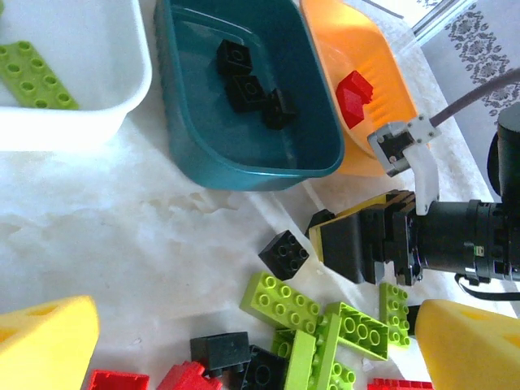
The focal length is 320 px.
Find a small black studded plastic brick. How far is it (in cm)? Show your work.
Pixel: (284, 255)
Edges: (270, 242), (297, 269)
Apparent span = √((297 − 270)² + (269 − 242)²) = 38 px
True span ≈ 3.3 cm
Depth = focal length × true span / apparent span = 320 × 3.3 / 38 = 27.8 cm
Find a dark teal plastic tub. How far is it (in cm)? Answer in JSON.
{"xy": [305, 152], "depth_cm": 33.9}
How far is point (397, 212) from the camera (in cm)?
23.4
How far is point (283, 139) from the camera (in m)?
0.358
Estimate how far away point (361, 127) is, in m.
0.452
